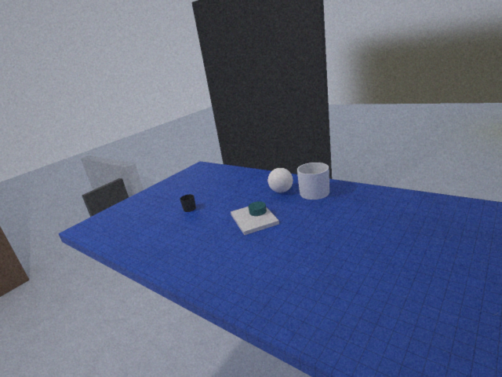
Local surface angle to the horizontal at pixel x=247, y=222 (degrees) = 0
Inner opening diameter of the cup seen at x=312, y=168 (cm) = 7.4
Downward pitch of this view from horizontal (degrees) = 24
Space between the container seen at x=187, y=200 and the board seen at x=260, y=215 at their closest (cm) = 11.4
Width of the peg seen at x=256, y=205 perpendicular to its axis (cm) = 4.2
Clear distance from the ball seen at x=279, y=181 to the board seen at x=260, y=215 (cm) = 5.7
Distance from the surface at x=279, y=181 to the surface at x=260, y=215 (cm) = 12.4
